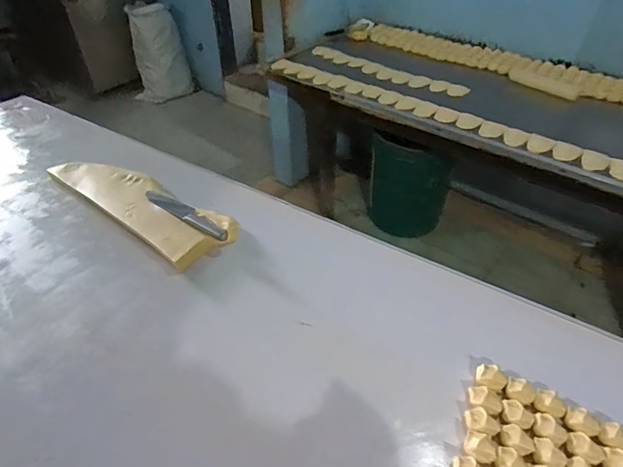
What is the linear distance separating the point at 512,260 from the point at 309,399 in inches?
63.07

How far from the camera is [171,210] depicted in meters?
1.029

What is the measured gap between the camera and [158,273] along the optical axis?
2.983ft

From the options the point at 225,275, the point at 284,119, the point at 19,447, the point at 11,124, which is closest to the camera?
the point at 19,447

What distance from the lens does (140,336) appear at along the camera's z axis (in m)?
0.790

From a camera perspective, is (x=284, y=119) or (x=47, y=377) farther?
(x=284, y=119)

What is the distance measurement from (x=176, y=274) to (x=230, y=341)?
206 millimetres

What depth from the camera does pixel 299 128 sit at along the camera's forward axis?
2.384m

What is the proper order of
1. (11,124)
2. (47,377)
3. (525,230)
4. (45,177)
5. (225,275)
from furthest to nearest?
(525,230), (11,124), (45,177), (225,275), (47,377)

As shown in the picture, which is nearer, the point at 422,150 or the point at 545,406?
the point at 545,406

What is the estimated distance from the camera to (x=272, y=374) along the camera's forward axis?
0.813 metres

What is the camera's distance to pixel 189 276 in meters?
0.900

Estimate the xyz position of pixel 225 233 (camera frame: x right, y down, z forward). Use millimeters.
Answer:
(-199, -1, 963)

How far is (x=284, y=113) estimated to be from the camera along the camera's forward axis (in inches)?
90.55

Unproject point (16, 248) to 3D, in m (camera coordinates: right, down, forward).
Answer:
(-0.699, 0.036, 0.993)

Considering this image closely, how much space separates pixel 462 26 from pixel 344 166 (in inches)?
35.73

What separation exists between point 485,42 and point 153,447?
7.117ft

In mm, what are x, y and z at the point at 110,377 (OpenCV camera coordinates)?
(-348, 251, 726)

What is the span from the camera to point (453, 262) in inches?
87.57

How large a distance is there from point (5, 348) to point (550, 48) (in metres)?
2.213

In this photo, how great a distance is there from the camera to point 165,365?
74.8 cm

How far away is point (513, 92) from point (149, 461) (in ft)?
6.093

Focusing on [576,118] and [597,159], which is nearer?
[597,159]
